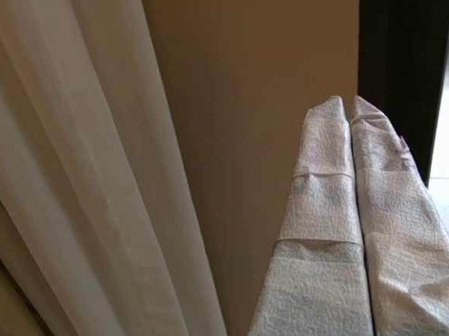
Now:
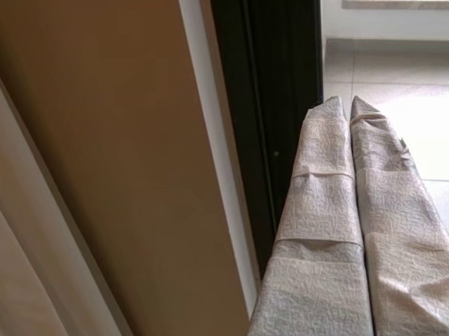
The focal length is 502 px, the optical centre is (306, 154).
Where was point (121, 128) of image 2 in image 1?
[262, 130]
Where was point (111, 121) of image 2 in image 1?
[253, 123]
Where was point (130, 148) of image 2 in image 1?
[267, 151]
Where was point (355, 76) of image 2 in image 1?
hidden
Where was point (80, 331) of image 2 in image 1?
out of view
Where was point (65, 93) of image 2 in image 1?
[210, 94]
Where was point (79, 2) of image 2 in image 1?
out of view
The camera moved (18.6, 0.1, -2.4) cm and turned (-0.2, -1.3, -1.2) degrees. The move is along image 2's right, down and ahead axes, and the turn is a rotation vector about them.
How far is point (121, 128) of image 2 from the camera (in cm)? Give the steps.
Same point in image 1: (262, 130)
Lens distortion: small
Without the rotation = (262, 130) rotated by (0.2, 1.3, 1.2) degrees = (274, 127)
Shift in x = 274 − 121 = 153 px
Pixels from centre = 274 − 306 = -32 px
Depth = (focal length × move right − pixels from centre × move ahead) / shift = (502 × 18.6 − (-32) × (-2.4)) / 153 = (9337.2 − 76.8) / 153 = 9260.4 / 153 = 60.5 cm
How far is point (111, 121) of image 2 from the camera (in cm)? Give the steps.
Same point in image 1: (253, 123)
Lens distortion: small
Without the rotation = (253, 123) rotated by (0.2, 1.3, 1.2) degrees = (265, 120)
Shift in x = 265 − 111 = 154 px
Pixels from centre = 265 − 306 = -41 px
Depth = (focal length × move right − pixels from centre × move ahead) / shift = (502 × 18.6 − (-41) × (-2.4)) / 154 = (9337.2 − 98.4) / 154 = 9238.8 / 154 = 60.0 cm
